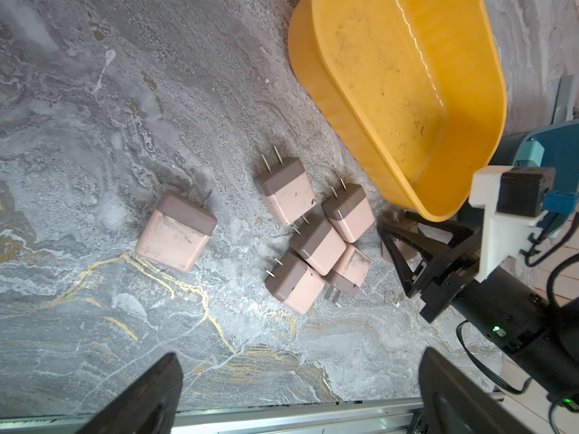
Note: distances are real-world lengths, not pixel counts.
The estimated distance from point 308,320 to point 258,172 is 16.4 centimeters.
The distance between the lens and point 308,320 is 27.3 centimeters.
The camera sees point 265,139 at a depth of 21.8 centimeters.
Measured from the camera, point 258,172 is 22.0 centimeters away.
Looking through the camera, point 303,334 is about 27.4 centimeters away.
